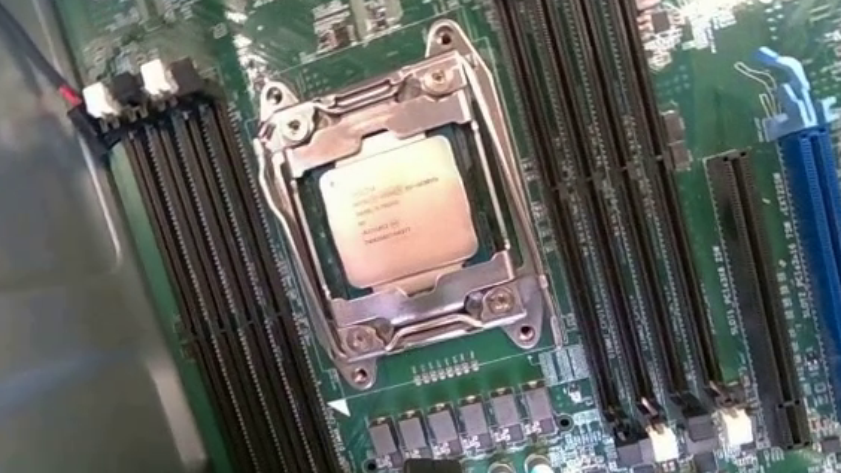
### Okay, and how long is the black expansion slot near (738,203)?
8.8 centimeters

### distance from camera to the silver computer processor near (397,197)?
17.8 centimeters

